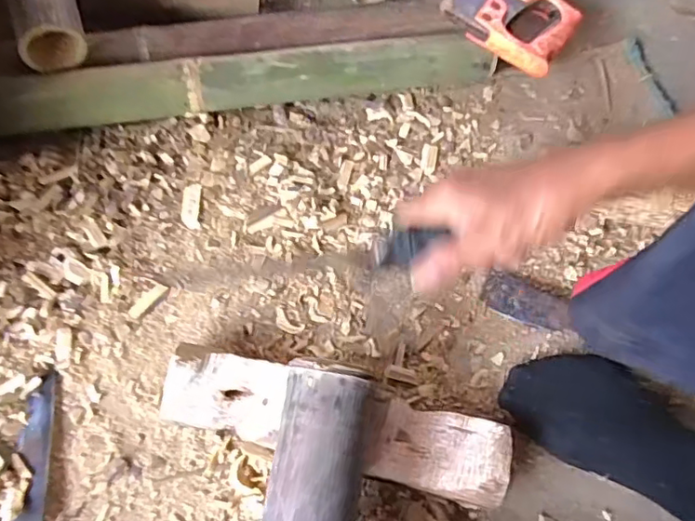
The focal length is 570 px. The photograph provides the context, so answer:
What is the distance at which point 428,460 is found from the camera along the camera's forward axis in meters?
0.496

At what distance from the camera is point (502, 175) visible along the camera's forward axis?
0.393 meters

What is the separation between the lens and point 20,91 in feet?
1.913

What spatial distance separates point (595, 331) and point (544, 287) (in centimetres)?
25.5

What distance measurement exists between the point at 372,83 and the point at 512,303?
0.304m

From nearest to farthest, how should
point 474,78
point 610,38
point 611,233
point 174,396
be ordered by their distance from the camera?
1. point 174,396
2. point 611,233
3. point 474,78
4. point 610,38

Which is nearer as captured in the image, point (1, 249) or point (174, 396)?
point (174, 396)

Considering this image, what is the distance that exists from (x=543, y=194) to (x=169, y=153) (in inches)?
16.84

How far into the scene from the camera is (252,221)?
0.619 meters

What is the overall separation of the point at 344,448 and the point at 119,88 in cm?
45.5

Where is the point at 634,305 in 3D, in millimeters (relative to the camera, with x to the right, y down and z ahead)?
(168, 26, 347)

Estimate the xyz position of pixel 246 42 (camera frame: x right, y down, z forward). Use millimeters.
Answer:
(-121, -261, 671)

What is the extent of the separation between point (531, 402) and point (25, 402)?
0.473m

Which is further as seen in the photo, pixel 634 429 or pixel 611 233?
pixel 611 233

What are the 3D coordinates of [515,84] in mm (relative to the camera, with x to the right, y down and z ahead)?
(211, -223, 738)

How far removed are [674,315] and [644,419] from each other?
19.8 cm

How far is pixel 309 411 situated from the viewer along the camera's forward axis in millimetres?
427

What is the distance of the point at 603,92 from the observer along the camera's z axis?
732mm

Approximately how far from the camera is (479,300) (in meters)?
0.603

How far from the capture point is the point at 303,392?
17.07 inches

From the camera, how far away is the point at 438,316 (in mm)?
595

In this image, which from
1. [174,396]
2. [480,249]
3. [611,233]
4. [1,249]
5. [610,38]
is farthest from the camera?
[610,38]

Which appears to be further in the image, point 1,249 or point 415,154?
point 415,154
